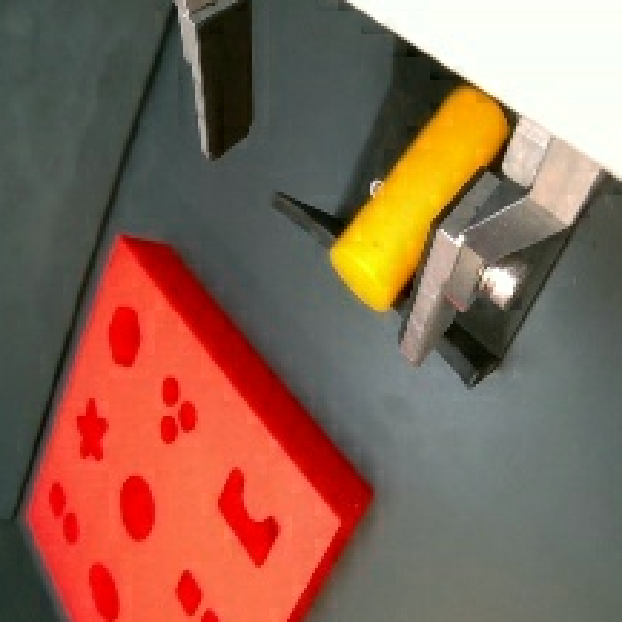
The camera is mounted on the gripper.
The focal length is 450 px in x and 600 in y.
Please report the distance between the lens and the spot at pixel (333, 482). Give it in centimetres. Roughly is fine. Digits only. 27
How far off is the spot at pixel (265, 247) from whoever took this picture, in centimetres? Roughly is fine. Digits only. 33
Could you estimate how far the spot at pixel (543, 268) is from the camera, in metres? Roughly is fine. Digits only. 0.24
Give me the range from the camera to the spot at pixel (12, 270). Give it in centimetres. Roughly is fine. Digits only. 40
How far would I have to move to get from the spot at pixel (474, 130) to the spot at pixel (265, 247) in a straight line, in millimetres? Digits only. 157
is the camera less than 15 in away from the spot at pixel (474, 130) Yes
